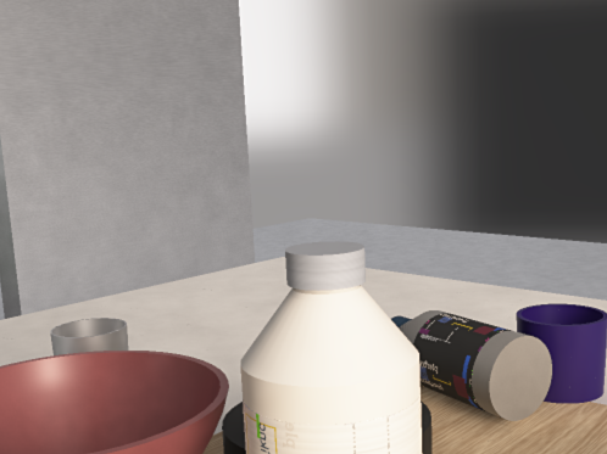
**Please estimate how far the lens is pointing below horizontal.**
8 deg

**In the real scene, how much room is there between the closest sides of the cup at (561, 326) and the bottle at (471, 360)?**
0.5 cm

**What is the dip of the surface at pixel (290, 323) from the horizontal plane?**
52 deg

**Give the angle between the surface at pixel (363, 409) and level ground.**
90 deg

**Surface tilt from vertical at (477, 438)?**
90 deg

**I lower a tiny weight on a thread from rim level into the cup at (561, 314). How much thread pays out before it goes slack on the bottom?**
4.4 cm

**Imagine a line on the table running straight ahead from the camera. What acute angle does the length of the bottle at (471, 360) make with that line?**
31 deg

